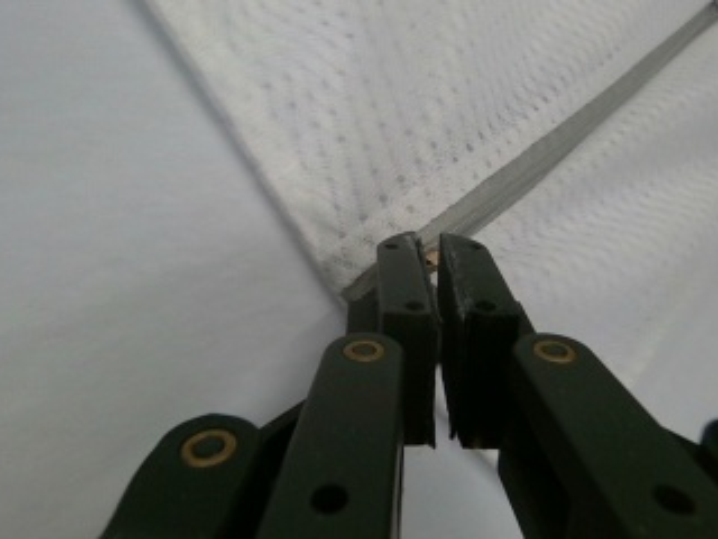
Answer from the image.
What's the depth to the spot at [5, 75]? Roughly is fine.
~11 centimeters
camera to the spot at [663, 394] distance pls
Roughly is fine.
~18 centimeters
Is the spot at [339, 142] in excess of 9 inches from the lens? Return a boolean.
false
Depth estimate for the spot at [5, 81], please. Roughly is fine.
~10 centimeters
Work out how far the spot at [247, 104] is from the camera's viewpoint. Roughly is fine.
~13 centimeters
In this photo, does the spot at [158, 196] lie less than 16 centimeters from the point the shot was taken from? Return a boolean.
true
